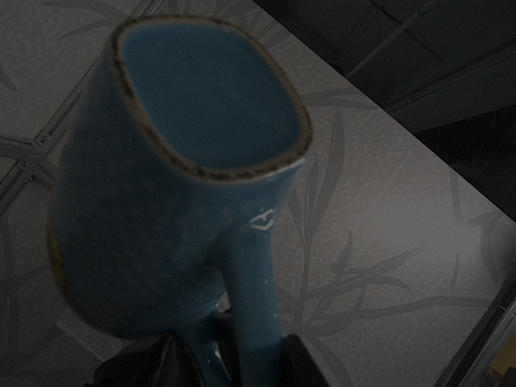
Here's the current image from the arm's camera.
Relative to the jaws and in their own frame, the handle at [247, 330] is 0.6 centimeters right, 2.0 centimeters up and 0.8 centimeters back.
